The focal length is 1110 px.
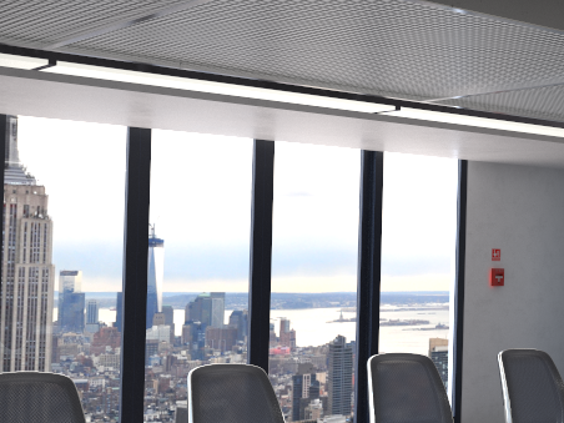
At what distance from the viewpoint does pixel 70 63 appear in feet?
16.2

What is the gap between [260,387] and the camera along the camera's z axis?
191 inches

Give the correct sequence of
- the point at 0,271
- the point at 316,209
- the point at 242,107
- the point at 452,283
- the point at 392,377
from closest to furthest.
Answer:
the point at 392,377 < the point at 242,107 < the point at 0,271 < the point at 316,209 < the point at 452,283

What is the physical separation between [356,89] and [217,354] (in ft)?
16.2

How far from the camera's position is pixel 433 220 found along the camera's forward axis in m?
10.2

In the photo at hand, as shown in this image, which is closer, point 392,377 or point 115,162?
point 392,377

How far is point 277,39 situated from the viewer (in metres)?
3.38

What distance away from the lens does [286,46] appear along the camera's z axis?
350cm

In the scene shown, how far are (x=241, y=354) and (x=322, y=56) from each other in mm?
5663

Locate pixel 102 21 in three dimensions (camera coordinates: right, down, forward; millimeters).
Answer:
(-510, -541, 3210)

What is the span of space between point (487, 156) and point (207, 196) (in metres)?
2.63

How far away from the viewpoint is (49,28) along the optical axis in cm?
333

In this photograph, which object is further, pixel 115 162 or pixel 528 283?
pixel 528 283

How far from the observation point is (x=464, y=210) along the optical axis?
1043 cm

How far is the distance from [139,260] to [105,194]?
57 cm

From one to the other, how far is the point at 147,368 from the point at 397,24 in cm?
589

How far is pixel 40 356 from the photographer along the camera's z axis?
8.05 metres

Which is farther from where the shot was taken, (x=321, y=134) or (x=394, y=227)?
(x=394, y=227)

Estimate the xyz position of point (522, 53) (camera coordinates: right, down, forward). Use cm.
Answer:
(76, -50, 346)

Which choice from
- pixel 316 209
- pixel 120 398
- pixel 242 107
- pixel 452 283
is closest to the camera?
pixel 242 107

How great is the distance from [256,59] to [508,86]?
1.00 meters

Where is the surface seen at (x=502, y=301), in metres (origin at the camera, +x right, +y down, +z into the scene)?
(2.15, 0.88, 10.69)

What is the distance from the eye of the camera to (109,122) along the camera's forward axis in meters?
8.03
